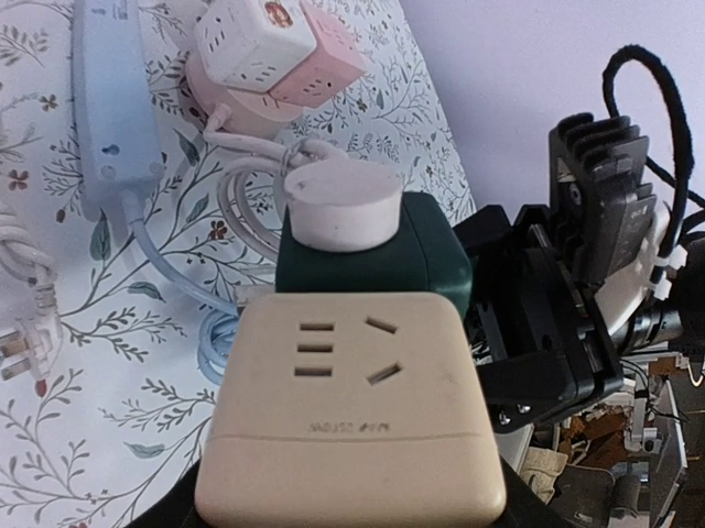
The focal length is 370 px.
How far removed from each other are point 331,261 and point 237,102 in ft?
0.598

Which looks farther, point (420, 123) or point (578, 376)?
point (420, 123)

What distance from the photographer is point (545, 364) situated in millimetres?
129

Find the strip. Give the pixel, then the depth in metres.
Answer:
[108, 99], 0.183 metres

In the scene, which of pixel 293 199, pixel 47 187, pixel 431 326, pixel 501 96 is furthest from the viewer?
pixel 501 96

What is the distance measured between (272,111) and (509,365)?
22.4 centimetres

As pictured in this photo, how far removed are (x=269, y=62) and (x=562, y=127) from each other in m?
0.190

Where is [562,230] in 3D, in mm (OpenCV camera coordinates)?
(74, -10, 116)

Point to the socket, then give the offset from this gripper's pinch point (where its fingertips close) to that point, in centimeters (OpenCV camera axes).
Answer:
(350, 418), offset (0.0, -2.4, -2.9)

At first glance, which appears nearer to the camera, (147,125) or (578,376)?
(578,376)

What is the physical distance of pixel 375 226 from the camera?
0.103m

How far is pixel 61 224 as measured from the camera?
17.7 cm

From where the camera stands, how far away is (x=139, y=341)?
0.208 meters

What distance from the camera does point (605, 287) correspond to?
5.26 inches

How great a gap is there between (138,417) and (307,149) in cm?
19.1

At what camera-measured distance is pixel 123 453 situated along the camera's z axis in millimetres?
184

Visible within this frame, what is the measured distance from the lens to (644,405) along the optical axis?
0.606 metres

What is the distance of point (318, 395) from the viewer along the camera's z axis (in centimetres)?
6.8

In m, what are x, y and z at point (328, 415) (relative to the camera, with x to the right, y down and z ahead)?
(-0.004, 0.028, 0.064)
